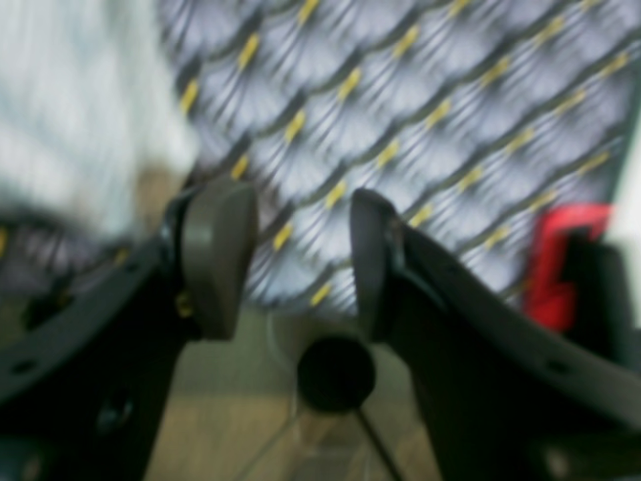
Question: In the actual world, the spot at pixel (558,33) is how far from the spot at pixel (281,105)?
Answer: 0.119 m

Question: In the actual world, the spot at pixel (193,71) is how far from the spot at pixel (172,346)?
Answer: 0.093 m

Question: In the actual world, the spot at pixel (380,75) is how far from the spot at pixel (544,155)?
Answer: 0.082 m

